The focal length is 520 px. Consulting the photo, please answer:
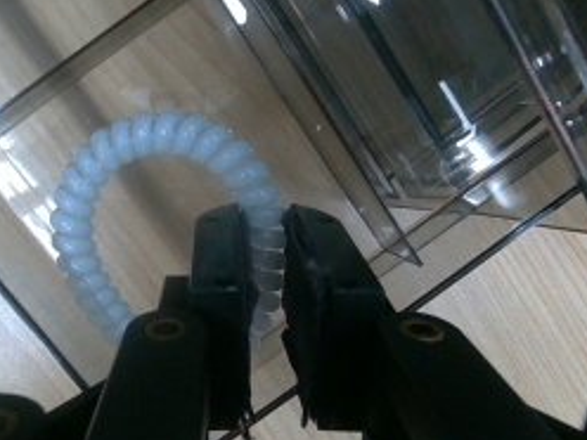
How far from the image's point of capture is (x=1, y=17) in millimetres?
153

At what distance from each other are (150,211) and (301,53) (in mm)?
78

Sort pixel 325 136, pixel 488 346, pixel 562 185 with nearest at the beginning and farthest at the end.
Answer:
pixel 562 185 → pixel 325 136 → pixel 488 346

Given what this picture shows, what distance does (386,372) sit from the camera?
7.1cm

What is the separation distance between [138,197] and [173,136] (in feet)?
0.294

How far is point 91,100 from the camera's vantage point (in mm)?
165

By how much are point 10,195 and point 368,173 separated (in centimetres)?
12.8

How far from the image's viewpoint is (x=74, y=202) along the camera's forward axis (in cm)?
8.9

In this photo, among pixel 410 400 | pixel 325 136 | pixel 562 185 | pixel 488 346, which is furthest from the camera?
pixel 488 346

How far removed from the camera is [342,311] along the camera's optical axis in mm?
76

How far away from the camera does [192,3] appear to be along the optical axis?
0.172m

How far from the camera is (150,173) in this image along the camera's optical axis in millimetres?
174

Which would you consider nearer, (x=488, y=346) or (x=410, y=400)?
(x=410, y=400)

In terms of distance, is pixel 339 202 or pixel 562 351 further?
pixel 562 351

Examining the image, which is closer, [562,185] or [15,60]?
[562,185]

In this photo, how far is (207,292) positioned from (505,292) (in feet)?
0.594

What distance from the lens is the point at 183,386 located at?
60mm

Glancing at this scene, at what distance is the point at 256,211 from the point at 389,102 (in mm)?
116

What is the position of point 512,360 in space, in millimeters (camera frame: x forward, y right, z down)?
(231, 90, 59)

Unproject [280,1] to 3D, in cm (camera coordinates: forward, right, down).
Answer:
(18.1, -0.5, -7.6)

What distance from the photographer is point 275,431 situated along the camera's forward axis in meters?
0.200

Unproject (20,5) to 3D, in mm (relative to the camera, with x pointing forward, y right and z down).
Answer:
(154, -88, -69)
